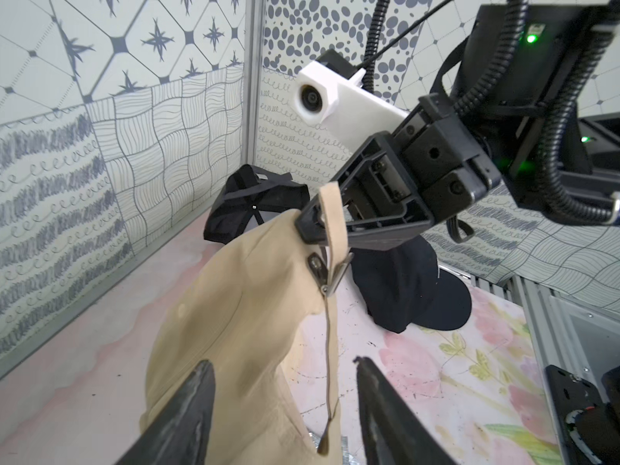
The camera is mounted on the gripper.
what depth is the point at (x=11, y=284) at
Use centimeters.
~30.2 cm
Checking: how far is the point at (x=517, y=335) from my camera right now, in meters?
~0.540 m
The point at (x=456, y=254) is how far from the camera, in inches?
~27.4 in
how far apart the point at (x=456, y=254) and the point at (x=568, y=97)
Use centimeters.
~59.8 cm
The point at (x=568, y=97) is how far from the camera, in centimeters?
~15.5 cm
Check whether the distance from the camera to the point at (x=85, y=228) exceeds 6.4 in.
yes
